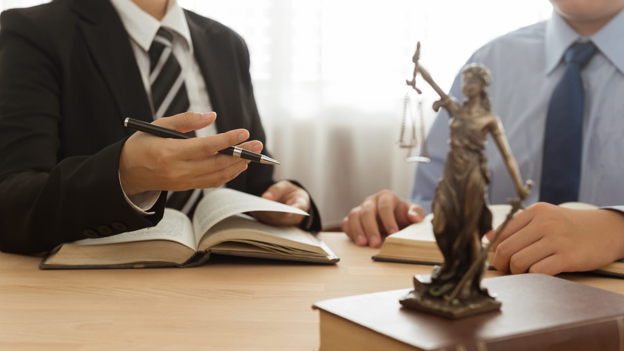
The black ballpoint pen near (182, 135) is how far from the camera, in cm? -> Looks like 78.3 cm.
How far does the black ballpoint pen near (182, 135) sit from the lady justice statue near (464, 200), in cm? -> Approximately 30.2 cm.
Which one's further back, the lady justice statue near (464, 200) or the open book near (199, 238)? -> That would be the open book.
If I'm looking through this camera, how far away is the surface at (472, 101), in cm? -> About 57.9 cm.
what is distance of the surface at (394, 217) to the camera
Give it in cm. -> Roughly 98.7 cm.
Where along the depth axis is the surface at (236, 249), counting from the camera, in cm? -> Somewhere near 84.2 cm.
